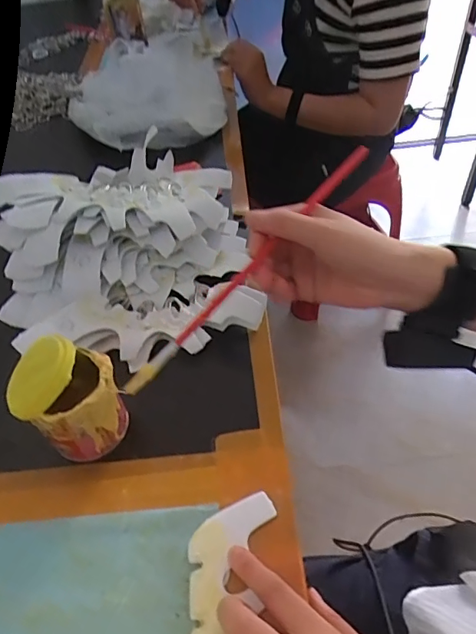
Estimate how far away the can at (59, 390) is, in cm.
37.8
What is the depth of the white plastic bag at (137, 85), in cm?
80.1
